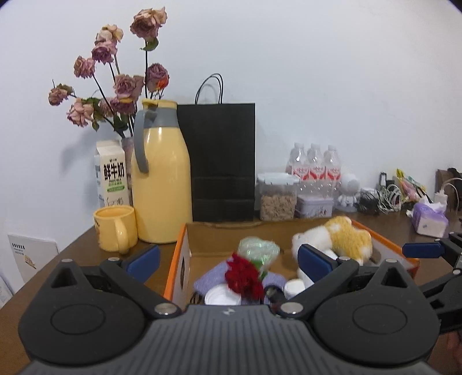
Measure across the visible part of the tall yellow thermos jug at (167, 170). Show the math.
Real size: about 12.8 cm
Opposite edges: (131, 172), (190, 169)
Size in the image = sqrt((190 - 131)^2 + (172 - 169)^2) = 59 px
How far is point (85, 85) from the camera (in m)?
0.573
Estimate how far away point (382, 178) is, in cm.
70.1
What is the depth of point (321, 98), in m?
0.646
